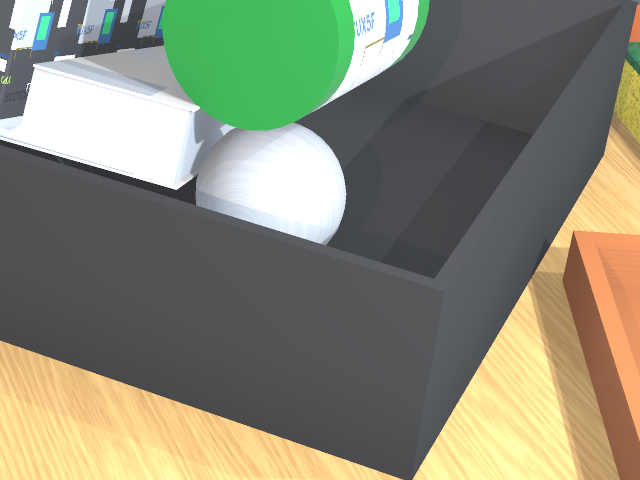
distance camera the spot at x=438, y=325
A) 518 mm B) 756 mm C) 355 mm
A)
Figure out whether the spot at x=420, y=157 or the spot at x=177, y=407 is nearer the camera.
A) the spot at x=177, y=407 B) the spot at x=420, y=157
A)
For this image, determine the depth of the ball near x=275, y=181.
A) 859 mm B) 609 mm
B)
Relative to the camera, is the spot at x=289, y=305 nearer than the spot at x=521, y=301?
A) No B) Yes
B)
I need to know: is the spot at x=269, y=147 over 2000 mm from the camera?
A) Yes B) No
B)
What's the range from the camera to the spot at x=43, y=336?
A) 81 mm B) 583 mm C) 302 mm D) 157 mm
B)
